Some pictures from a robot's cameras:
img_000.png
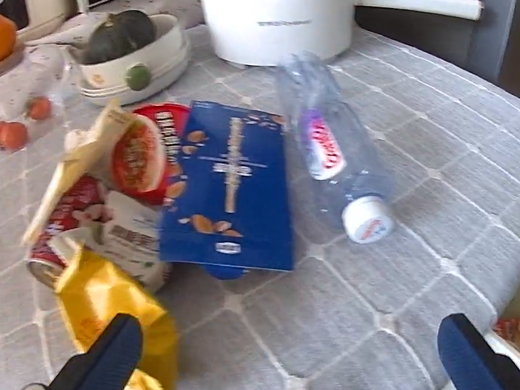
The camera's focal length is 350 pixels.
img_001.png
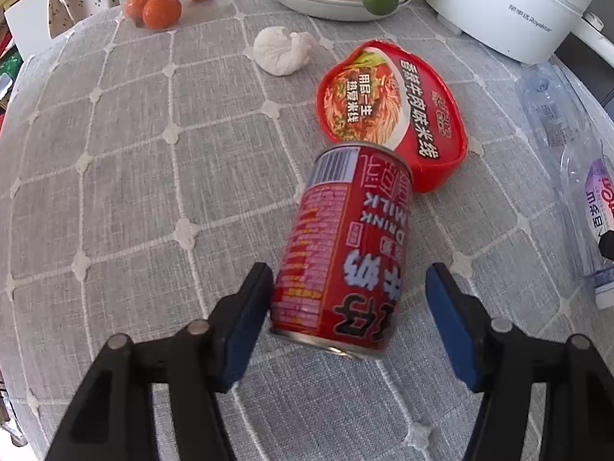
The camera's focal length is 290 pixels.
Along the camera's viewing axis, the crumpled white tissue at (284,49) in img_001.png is 191 millimetres out.
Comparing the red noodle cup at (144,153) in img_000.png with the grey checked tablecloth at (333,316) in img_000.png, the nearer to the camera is the grey checked tablecloth.
